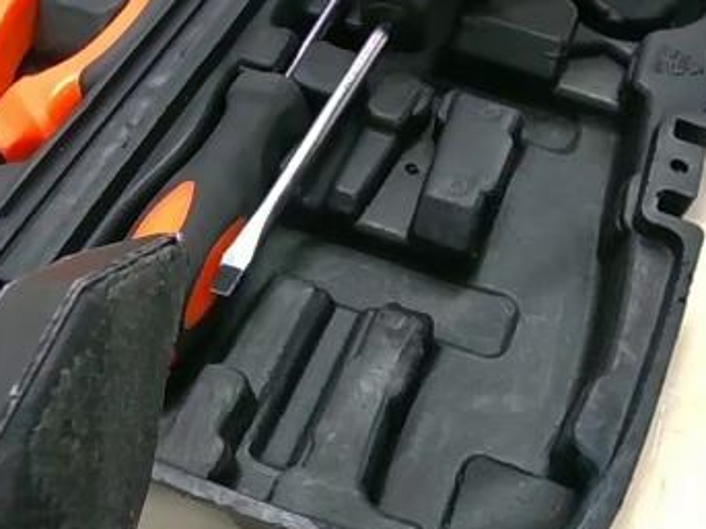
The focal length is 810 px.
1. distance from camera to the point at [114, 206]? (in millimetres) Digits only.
208
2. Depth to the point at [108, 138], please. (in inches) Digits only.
8.4
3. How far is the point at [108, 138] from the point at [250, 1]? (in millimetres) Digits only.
63
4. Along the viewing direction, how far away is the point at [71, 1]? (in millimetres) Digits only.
252
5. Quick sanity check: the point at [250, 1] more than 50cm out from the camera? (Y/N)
N.
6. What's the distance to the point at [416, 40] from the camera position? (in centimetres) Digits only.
23.9
